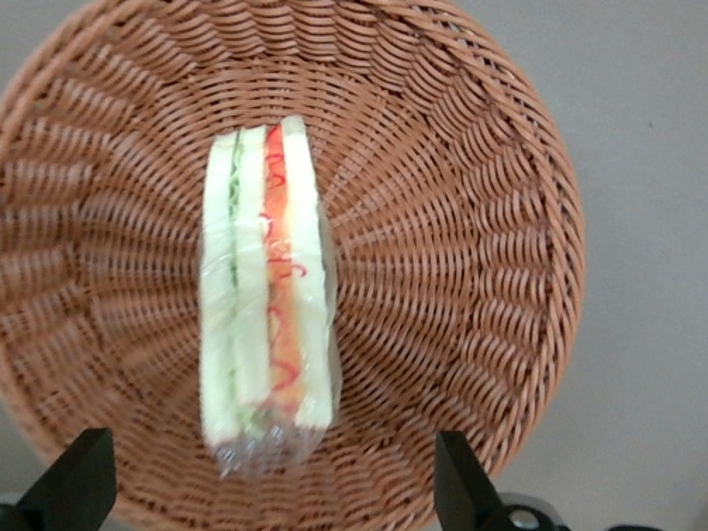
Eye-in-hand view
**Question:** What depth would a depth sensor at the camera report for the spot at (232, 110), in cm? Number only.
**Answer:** 28.1

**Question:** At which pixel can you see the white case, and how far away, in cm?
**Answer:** white case not found

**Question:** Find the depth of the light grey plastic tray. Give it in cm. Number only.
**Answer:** not found

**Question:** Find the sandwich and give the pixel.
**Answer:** (265, 299)

